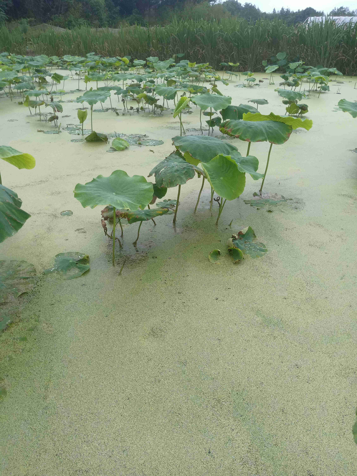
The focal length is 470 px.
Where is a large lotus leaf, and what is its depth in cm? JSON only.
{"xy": [116, 191], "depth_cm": 257.3}
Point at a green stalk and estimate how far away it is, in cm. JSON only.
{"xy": [113, 235], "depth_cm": 253.7}
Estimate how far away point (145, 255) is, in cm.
276.9
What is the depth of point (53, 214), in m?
3.198
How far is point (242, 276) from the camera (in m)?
2.597
